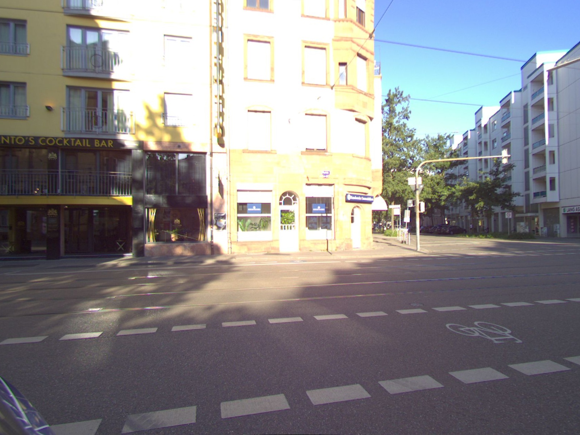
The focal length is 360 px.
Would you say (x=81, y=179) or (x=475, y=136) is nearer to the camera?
(x=81, y=179)

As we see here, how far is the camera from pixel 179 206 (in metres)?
17.4

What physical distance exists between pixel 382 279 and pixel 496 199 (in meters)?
40.4

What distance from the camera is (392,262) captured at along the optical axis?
1445cm

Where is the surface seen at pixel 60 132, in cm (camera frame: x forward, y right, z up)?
(1634, -1021, 367)

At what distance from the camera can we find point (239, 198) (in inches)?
723

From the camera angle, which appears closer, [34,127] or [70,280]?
[70,280]

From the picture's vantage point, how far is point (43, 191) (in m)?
16.6

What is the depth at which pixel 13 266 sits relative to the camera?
1475 cm

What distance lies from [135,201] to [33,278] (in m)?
6.06

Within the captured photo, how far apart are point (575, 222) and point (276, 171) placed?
35.7m

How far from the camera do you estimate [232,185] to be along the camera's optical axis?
18.0m

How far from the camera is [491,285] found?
8.44m

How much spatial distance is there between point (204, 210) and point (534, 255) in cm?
1582

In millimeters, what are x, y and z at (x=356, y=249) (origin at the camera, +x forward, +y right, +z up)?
(19982, 3725, -1734)

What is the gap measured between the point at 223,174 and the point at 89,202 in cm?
597

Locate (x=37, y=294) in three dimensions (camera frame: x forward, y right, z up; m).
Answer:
(8.14, -5.57, -1.65)

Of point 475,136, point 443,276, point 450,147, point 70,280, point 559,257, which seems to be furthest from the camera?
point 450,147

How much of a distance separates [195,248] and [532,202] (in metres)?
39.9

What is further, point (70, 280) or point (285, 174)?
point (285, 174)

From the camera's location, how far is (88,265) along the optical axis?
48.2 ft

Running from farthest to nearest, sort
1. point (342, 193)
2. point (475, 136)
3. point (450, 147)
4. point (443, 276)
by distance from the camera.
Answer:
1. point (450, 147)
2. point (475, 136)
3. point (342, 193)
4. point (443, 276)

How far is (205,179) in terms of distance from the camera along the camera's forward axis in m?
18.0
